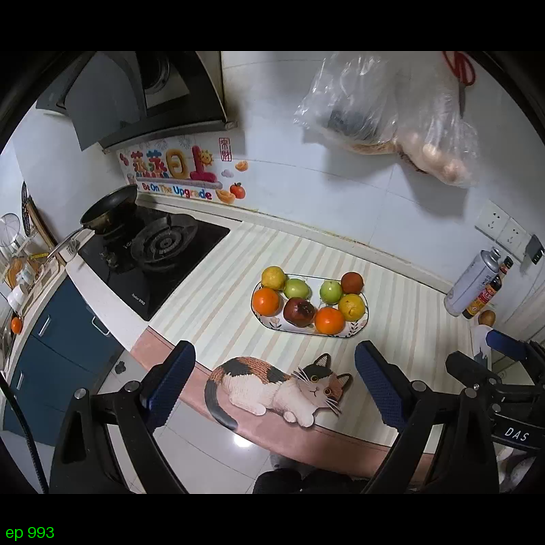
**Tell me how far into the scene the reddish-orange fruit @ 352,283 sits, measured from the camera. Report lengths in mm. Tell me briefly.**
Approximately 453 mm.

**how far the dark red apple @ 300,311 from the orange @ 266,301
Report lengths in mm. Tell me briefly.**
Around 76 mm.

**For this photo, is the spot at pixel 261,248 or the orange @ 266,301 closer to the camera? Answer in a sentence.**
The orange @ 266,301 is the nearer one.

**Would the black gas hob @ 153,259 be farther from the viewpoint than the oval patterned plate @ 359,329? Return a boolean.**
True

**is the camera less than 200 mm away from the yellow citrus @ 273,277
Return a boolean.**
False

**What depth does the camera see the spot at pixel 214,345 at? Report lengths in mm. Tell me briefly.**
Close to 439 mm.

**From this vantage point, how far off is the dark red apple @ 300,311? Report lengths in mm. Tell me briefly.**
Roughly 416 mm.

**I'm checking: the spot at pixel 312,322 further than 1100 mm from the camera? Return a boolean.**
False

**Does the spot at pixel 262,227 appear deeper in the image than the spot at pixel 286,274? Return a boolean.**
True

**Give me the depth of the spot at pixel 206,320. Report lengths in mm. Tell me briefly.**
Looks like 478 mm.

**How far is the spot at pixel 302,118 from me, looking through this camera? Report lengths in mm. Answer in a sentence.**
It's 277 mm away.

